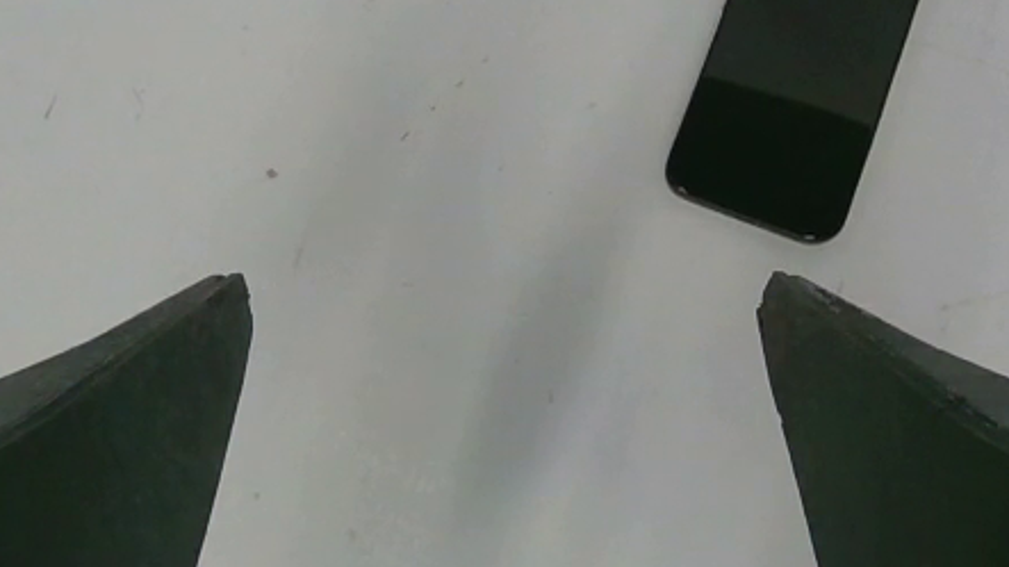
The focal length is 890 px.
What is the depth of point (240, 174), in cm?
36.7
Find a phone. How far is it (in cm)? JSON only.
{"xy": [784, 112], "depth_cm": 35.0}
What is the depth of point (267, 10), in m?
0.386
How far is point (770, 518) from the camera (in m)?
0.317
